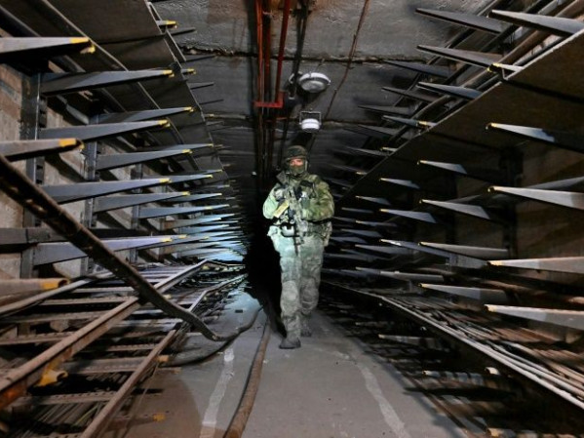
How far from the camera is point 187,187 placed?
5476 millimetres

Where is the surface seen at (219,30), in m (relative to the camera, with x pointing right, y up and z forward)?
(-0.64, 1.67, 3.49)

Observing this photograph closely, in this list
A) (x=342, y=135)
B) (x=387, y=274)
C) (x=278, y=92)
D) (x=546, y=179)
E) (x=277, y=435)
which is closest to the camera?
(x=277, y=435)

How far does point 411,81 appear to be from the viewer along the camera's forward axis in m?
4.25

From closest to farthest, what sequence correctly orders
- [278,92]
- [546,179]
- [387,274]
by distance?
[546,179]
[387,274]
[278,92]

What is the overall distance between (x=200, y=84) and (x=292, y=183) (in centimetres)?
144

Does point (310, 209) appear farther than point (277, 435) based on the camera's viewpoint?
Yes

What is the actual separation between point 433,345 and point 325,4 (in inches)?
113

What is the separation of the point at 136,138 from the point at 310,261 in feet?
7.45

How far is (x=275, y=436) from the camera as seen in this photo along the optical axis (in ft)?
7.05

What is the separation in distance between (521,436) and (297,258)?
100 inches

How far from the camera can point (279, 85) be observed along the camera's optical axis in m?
4.01

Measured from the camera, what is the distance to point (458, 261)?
11.9 ft

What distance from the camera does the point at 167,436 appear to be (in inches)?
82.7

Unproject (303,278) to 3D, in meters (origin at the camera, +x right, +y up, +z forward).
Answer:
(0.13, -0.66, 4.40)

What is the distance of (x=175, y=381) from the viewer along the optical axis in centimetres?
287

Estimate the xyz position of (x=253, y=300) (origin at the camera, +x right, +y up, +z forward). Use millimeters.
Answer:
(-696, -1458, 7008)

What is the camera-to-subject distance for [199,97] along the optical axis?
4679mm

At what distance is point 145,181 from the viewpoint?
8.23ft

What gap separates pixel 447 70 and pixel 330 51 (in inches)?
43.5

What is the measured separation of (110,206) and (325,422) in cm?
235

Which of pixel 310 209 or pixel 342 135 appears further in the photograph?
pixel 342 135

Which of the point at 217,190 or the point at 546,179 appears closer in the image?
the point at 546,179
